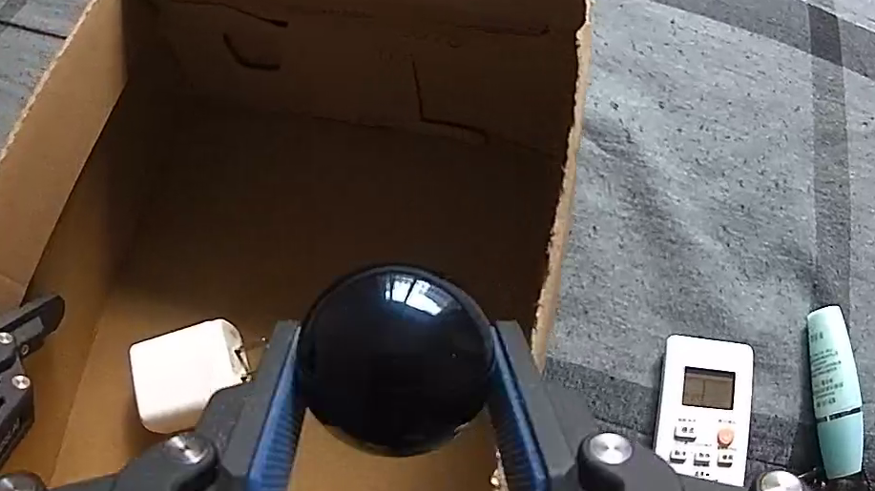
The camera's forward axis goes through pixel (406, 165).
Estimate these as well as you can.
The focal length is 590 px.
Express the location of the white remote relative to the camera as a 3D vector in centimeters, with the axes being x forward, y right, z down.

(23.5, 14.3, 8.7)

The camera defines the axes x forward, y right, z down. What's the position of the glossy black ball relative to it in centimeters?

(9.8, -0.1, 2.8)

